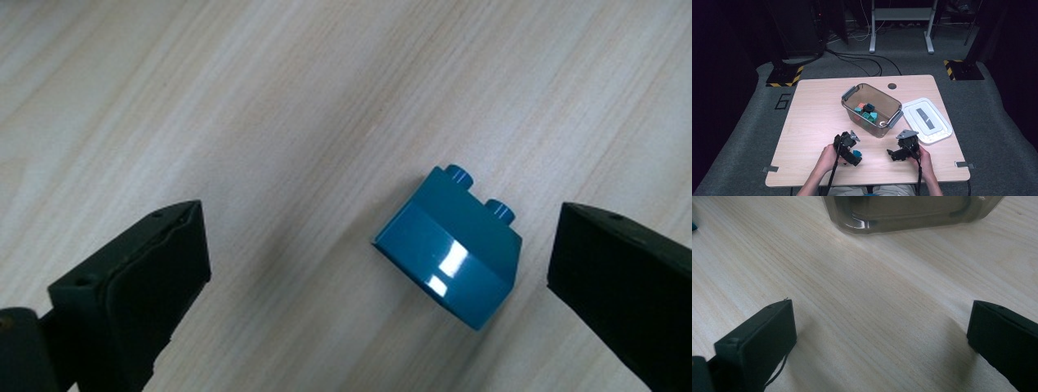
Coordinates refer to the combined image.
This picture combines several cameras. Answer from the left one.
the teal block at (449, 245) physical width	3.1 cm
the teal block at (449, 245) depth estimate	8.3 cm
